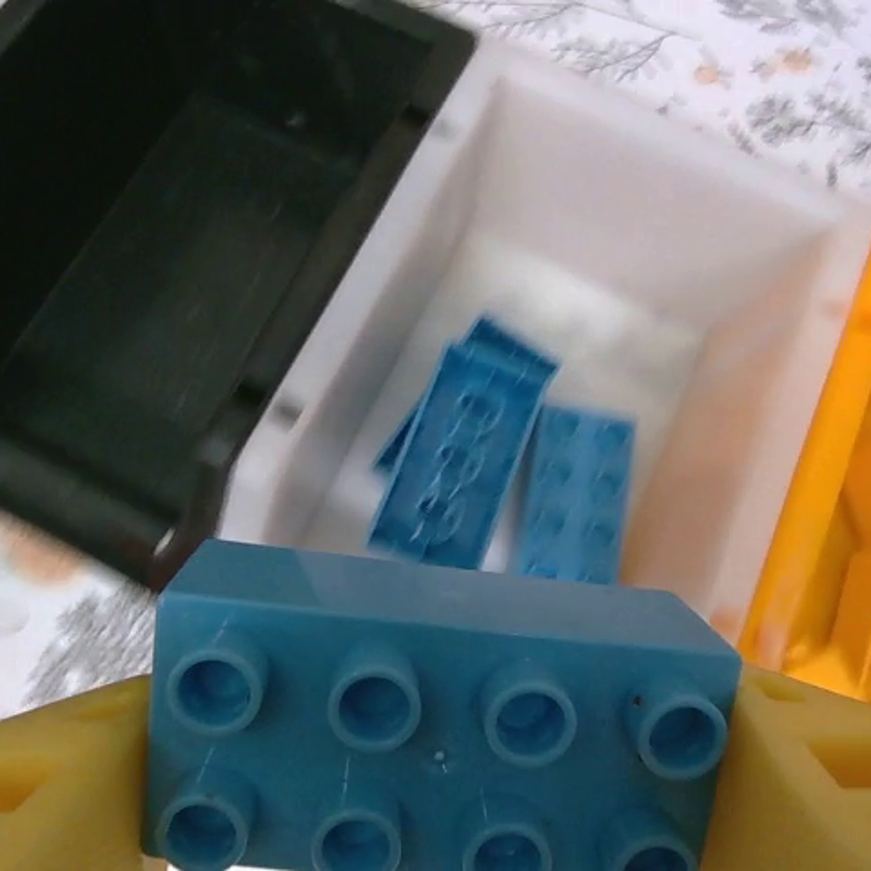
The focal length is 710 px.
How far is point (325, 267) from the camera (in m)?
0.176
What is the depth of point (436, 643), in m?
0.073
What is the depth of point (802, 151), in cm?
28.9
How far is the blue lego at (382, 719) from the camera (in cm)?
7.4
